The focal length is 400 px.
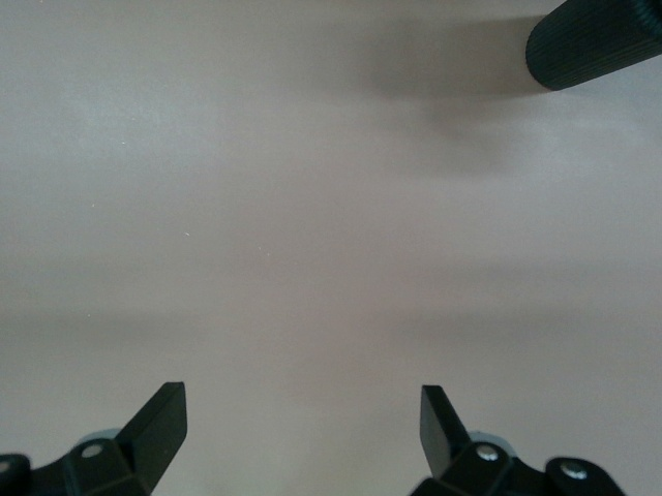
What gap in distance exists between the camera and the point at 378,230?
1.832ft

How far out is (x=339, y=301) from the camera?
57.6 centimetres

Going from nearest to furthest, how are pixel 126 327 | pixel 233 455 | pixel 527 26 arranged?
pixel 527 26, pixel 126 327, pixel 233 455

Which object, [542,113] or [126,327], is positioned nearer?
[542,113]

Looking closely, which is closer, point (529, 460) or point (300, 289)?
point (300, 289)

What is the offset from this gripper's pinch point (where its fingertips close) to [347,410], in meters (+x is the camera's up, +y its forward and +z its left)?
(-0.186, 0.445, -0.031)

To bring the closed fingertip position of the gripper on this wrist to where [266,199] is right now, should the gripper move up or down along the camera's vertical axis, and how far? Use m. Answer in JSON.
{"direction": "up", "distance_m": 0.127}

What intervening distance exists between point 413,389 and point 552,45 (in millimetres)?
488

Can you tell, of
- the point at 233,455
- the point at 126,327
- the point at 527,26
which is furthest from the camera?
the point at 233,455

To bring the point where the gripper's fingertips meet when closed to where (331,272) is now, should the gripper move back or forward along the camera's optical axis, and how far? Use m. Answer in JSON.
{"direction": "forward", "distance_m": 0.404}

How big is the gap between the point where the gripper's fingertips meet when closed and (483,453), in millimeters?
79

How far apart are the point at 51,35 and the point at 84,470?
594mm

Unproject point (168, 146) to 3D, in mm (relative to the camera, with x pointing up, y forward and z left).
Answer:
(138, 530, 220)

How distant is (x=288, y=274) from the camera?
0.57m

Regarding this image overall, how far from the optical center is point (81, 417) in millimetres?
600

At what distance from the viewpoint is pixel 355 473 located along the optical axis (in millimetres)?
630

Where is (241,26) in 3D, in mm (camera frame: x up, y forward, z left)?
(284, 505, 117)

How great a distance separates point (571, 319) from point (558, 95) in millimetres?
322

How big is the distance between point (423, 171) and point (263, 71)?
0.25m

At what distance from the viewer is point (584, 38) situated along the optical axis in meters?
0.40

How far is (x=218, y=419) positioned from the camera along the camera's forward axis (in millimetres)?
606

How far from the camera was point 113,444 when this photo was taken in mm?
112

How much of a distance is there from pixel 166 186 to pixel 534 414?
0.64 meters

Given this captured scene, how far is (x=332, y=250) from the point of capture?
56.2 cm

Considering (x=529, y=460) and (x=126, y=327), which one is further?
(x=529, y=460)

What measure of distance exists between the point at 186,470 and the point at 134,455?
60.7cm

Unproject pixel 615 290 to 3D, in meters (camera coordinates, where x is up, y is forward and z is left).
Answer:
(-0.061, 0.585, -0.416)
